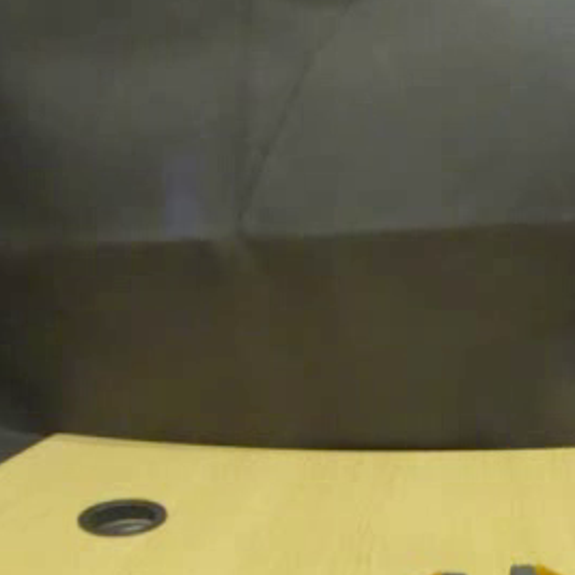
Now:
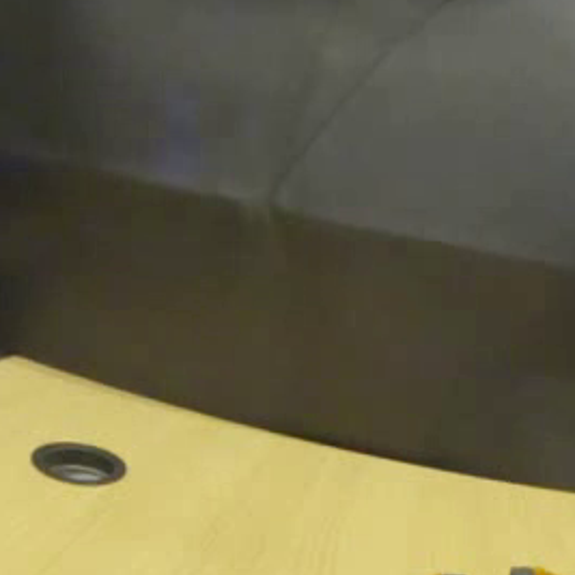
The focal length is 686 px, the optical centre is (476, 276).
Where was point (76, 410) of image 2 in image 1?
[116, 470]
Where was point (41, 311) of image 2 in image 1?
[69, 387]
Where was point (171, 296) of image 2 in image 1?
[178, 340]
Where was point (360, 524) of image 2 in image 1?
[393, 521]
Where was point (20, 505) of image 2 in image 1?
[70, 564]
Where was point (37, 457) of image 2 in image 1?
[83, 520]
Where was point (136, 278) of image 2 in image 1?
[142, 331]
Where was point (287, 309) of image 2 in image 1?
[288, 327]
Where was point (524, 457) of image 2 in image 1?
[560, 421]
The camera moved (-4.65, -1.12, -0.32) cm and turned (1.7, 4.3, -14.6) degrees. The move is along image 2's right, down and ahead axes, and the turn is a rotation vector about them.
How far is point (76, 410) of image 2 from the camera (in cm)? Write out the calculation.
Match in image 1: (116, 470)
Lens distortion: too large to triangulate
Depth by eye: about 42.4 cm
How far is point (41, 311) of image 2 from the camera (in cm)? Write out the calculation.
Match in image 1: (69, 387)
Lens distortion: too large to triangulate
Depth by eye: about 47.2 cm
